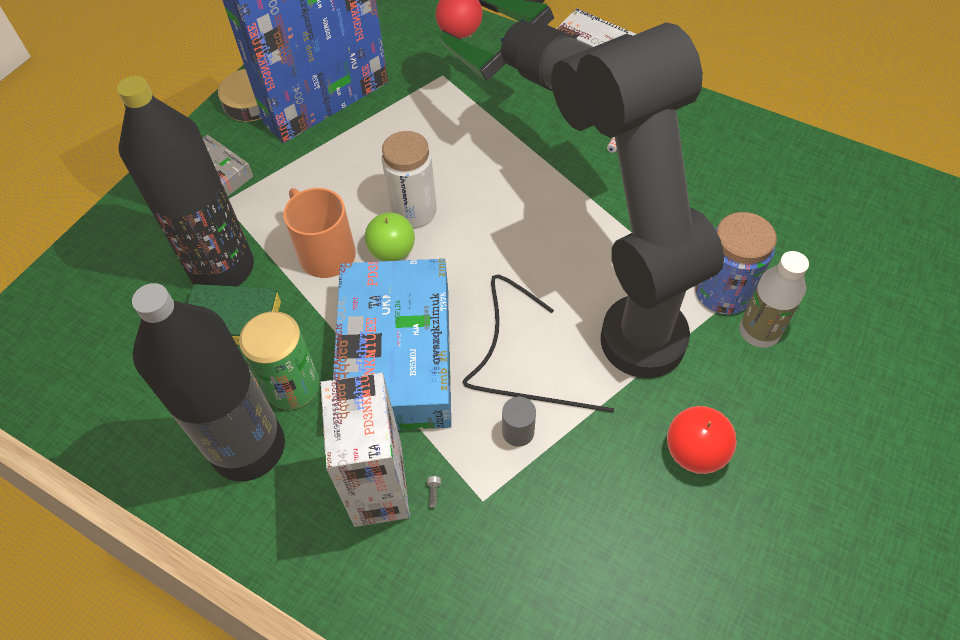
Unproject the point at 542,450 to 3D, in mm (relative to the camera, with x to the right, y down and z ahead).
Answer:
(72, 151, 940)

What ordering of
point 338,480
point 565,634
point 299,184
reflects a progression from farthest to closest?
point 299,184 > point 565,634 > point 338,480

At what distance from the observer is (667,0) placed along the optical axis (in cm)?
246.1

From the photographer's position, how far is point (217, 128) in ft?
4.036

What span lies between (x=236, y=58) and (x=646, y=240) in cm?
189.7

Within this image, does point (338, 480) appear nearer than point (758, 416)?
Yes

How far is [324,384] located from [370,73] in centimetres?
62.0

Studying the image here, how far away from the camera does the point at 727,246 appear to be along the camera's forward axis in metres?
0.937

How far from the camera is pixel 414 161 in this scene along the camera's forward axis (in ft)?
3.325

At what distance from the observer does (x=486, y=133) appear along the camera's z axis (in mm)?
1211

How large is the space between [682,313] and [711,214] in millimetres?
197

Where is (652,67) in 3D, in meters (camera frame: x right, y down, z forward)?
(0.154, -0.225, 0.726)

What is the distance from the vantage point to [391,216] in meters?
1.054

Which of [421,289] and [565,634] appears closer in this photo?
[565,634]

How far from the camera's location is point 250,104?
3.964ft

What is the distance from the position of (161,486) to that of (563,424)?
18.37 inches

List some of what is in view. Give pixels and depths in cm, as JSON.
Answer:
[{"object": "can", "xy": [279, 359], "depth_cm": 87.6}, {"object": "mug", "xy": [314, 218], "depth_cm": 108.4}]

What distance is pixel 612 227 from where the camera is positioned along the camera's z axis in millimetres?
1111
